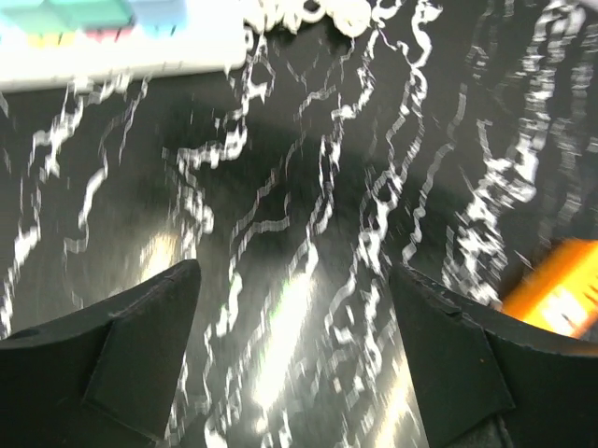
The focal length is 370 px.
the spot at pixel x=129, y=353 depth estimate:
8.9 centimeters.
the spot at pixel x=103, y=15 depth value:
25.5 centimeters.
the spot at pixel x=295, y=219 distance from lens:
33.2 centimeters.
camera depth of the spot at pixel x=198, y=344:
32.2 centimeters.
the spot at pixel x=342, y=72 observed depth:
33.6 centimeters.
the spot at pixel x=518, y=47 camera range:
36.2 centimeters.
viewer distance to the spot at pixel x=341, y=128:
33.7 centimeters.
